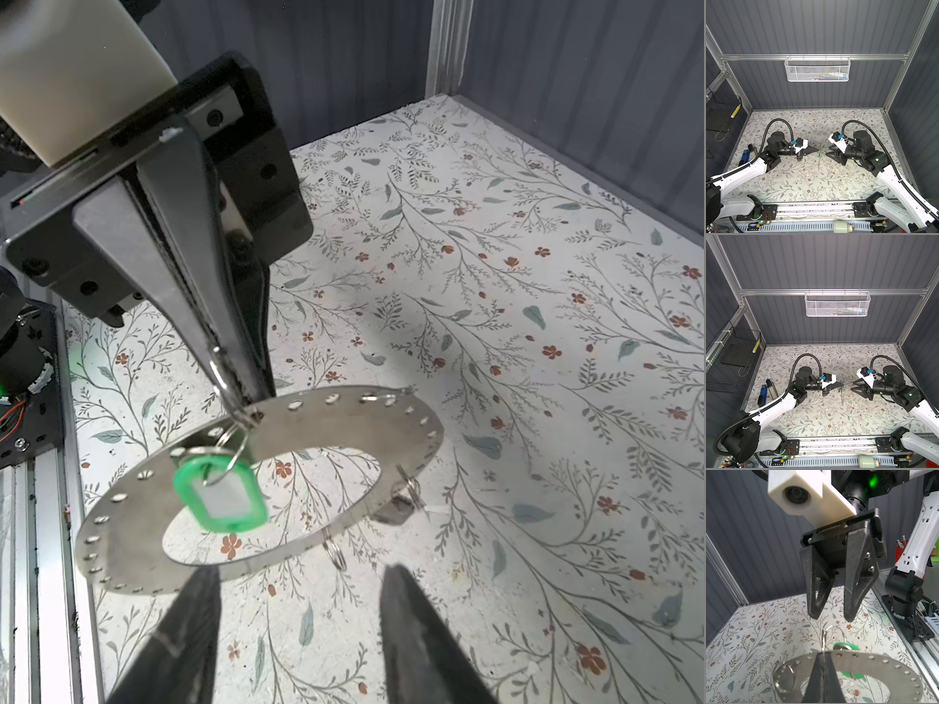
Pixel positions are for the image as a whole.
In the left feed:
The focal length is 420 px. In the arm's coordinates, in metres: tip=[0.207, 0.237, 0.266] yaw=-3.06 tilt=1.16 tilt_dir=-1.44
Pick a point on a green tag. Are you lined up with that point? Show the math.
Green tag: at (223, 496)
Going straight down, the gripper lands at: (336, 680)
Offset right in the picture ≈ -0.021 m
Offset up in the picture ≈ 0.024 m
Picture right, in the arm's axes = (cos(yaw), sin(yaw)) = (cos(-3.06), sin(-3.06)) = (-0.997, -0.082)
Picture up, in the arm's axes = (-sin(yaw), cos(yaw)) = (0.082, -0.997)
Move = offset right × picture right + offset up × picture up = -0.021 × (-0.997, -0.082) + 0.024 × (0.082, -0.997) = (0.023, -0.022) m
Goal = tip + move = (0.207, 0.237) + (0.023, -0.022) = (0.230, 0.215) m
Length of the move = √(0.023² + (-0.022)²) = 0.032 m
Lined up (within 0.02 m)? 0.032 ≥ 0.02, so no
